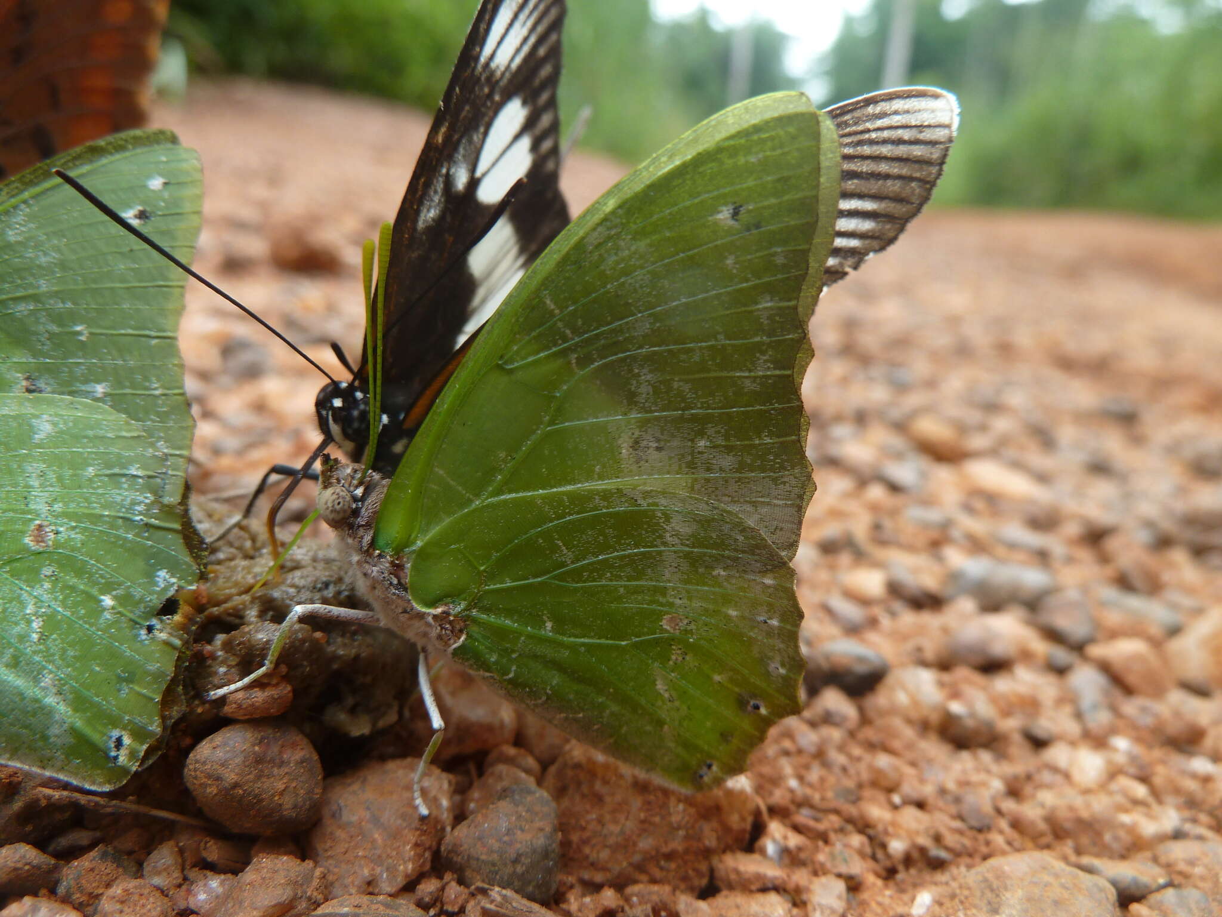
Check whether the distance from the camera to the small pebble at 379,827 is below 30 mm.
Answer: no
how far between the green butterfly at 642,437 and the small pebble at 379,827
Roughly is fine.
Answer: ~27 mm
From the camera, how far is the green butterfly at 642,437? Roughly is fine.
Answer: ~63 mm
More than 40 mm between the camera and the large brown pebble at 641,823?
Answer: yes
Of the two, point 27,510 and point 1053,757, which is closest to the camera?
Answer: point 27,510
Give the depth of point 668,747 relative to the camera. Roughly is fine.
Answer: ~66 mm
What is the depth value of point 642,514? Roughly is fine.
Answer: ~64 mm
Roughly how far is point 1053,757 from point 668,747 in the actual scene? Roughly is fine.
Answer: ~35 mm
